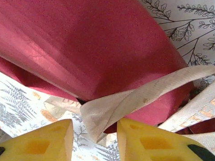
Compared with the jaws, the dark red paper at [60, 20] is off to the left.
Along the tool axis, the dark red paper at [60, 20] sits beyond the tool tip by 0.013 metres.
